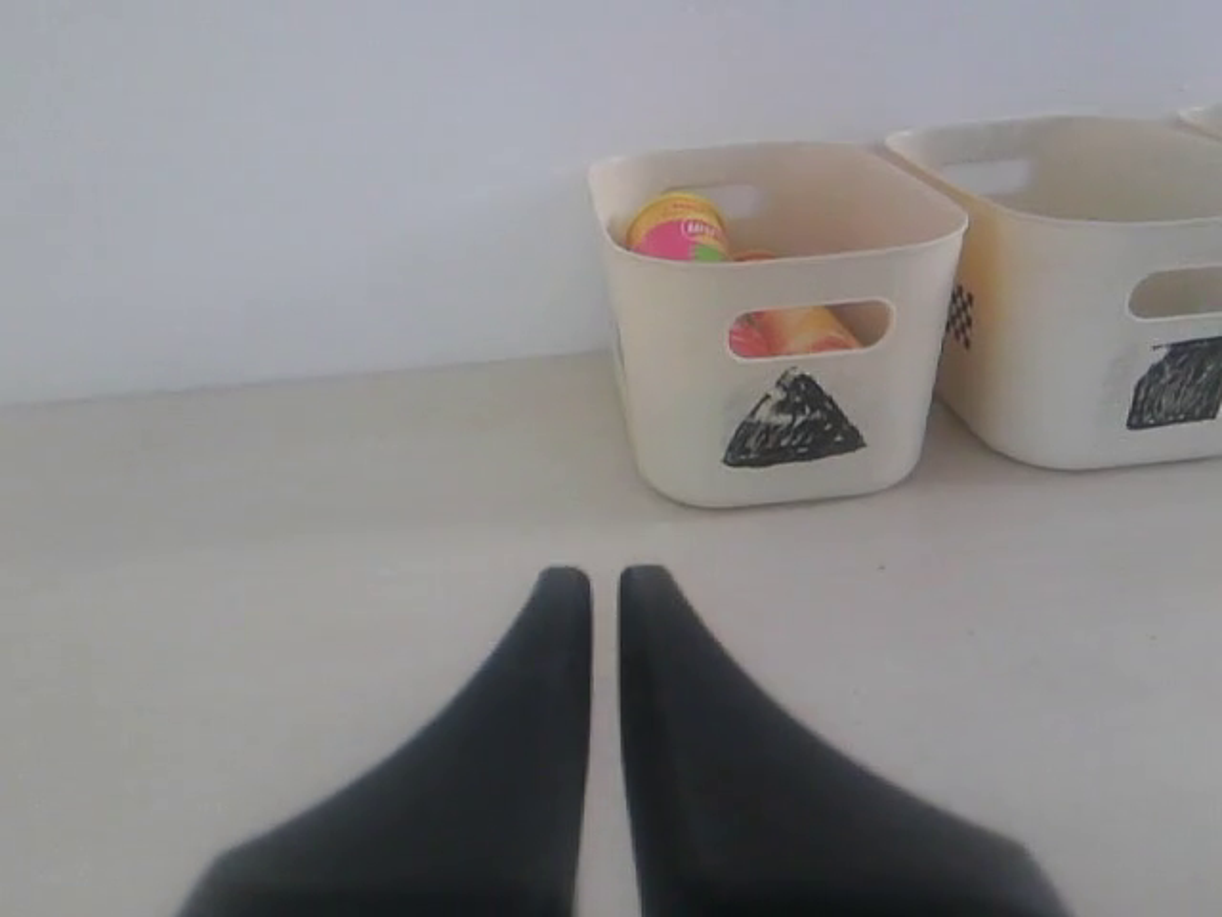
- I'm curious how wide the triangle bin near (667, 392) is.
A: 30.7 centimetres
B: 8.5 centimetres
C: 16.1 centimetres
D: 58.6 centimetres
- C
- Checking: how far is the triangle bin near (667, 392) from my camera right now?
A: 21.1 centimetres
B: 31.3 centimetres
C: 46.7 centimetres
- C
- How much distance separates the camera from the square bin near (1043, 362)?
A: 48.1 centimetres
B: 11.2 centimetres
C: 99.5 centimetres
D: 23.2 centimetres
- A
